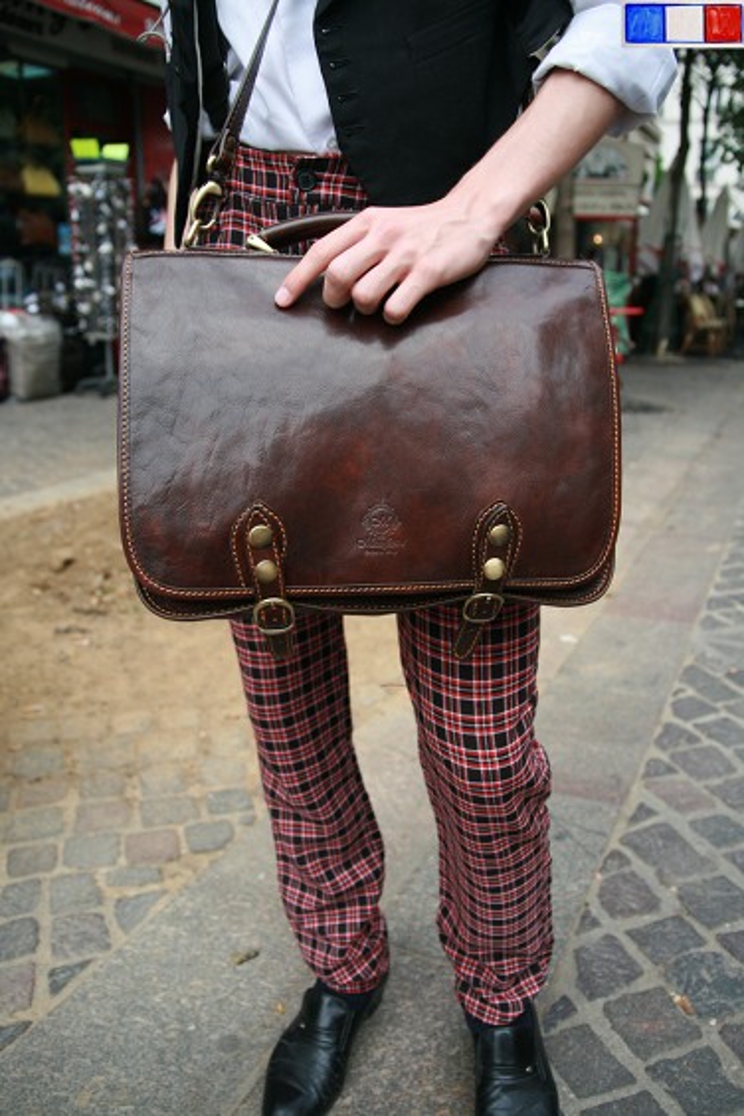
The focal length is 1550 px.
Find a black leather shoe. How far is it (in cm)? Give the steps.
Pixel: (313, 1055)
Edge pixels: (279, 1115), (380, 986)
Size in the image = sqrt((380 - 279)^2 + (1115 - 986)^2) = 164 px
True size: about 17.8 cm
Distance from the camera = focal length * true size / size in the image = 1550 * 17.8 / 164 = 168.2 cm
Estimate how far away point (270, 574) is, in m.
1.377
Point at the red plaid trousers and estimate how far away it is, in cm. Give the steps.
Pixel: (450, 743)
Edge pixels: (266, 155), (485, 1022)
Size in the image = sqrt((485 - 266)^2 + (1022 - 155)^2) = 894 px
True size: about 91.4 cm
Distance from the camera = focal length * true size / size in the image = 1550 * 91.4 / 894 = 158.5 cm
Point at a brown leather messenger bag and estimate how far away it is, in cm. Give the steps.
Pixel: (365, 444)
Edge pixels: (119, 436), (618, 448)
Size in the image = sqrt((618 - 119)^2 + (448 - 436)^2) = 499 px
True size: about 44.7 cm
Distance from the camera = focal length * true size / size in the image = 1550 * 44.7 / 499 = 138.8 cm
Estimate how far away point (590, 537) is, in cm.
142.3
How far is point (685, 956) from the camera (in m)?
1.903
